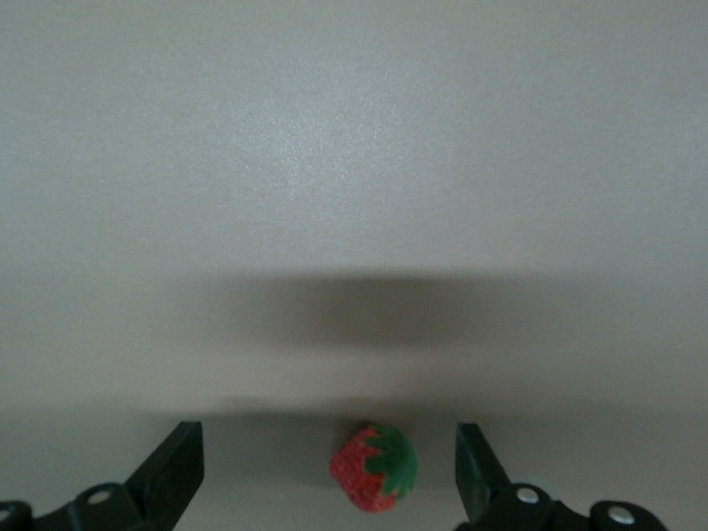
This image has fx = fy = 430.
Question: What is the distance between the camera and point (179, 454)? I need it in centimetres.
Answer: ~13.1 cm

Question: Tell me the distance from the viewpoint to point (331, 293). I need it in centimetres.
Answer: ~17.8 cm

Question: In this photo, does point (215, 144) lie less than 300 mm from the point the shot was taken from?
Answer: yes

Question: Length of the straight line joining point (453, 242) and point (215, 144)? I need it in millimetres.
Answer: ~104 mm

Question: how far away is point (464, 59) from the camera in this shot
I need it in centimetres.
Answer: ~16.7 cm

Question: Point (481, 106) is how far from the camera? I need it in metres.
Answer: ~0.169 m

